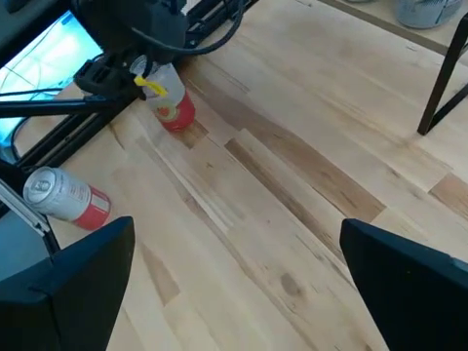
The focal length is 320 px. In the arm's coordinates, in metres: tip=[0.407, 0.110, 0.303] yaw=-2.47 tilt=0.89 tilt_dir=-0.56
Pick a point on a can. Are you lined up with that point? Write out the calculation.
Can: at (58, 195)
Going straight down, the gripper lands at: (326, 303)
Error right in the picture ≈ -0.316 m
Error up in the picture ≈ 0.133 m
Picture right, in the arm's axes = (cos(yaw), sin(yaw)) = (cos(-2.47), sin(-2.47)) = (-0.783, -0.622)
Picture up, in the arm's axes = (-sin(yaw), cos(yaw)) = (0.622, -0.783)
Move = error right * picture right + error up * picture up = -0.316 * (-0.783, -0.622) + 0.133 * (0.622, -0.783) = (0.330, 0.092) m
Goal = tip + move = (0.407, 0.110) + (0.330, 0.092) = (0.737, 0.202) m
Length of the move = sqrt(0.330^2 + 0.092^2) = 0.343 m
Lined up (within 0.02 m)? 0.343 >= 0.02, so no
